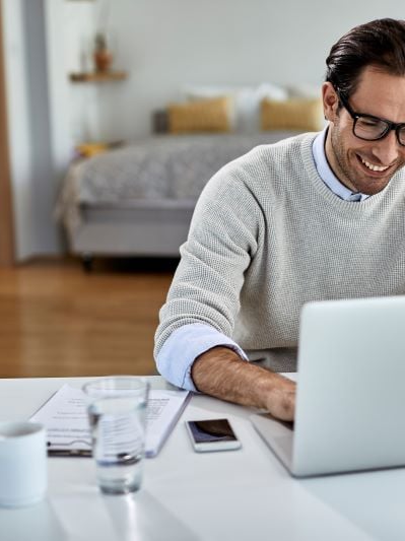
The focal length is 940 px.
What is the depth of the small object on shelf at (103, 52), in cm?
683.6
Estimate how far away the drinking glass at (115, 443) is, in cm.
99.0
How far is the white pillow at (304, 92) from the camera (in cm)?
672.3
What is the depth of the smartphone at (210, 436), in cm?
115.4
